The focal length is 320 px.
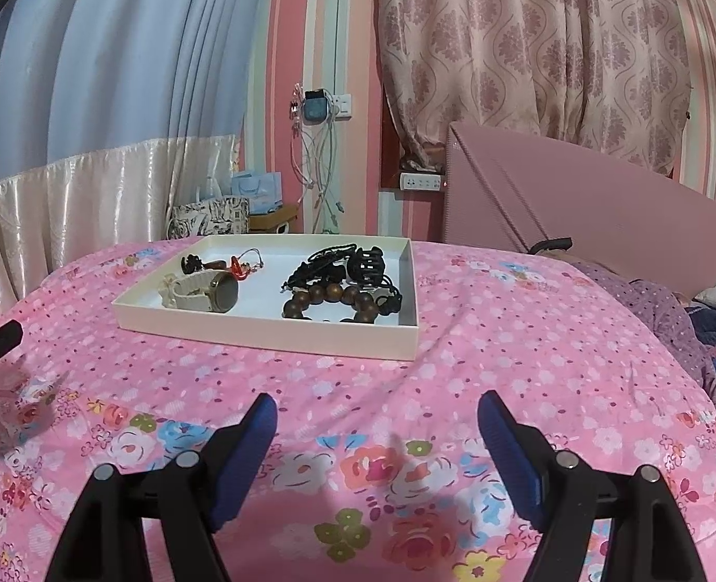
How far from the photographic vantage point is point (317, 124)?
41.65 inches

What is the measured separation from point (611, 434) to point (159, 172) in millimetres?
930

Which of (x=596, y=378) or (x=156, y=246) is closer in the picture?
(x=596, y=378)

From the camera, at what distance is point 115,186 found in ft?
1.936

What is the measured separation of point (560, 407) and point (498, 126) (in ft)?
3.601

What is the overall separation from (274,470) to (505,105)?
4.007 ft

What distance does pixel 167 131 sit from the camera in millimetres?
636

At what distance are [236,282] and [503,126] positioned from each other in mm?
1079

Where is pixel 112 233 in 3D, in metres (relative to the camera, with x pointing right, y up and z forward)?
(-0.622, 0.154, 0.623)

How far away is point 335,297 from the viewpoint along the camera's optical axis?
13.52 inches

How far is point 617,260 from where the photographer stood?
94.2cm

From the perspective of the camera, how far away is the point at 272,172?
113.1cm

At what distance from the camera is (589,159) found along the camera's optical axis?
2.930 ft

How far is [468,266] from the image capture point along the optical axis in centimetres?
42.4

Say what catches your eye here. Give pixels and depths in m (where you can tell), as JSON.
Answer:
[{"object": "beige-strapped watch", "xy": [203, 292]}, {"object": "brown wooden bead bracelet", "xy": [333, 302]}, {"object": "shallow white tray", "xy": [281, 339], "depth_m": 0.265}]

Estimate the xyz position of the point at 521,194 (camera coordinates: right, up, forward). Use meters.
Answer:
(0.548, 0.334, 0.950)

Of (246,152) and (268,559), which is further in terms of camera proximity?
(246,152)

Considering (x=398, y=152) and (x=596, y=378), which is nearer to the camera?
(x=596, y=378)
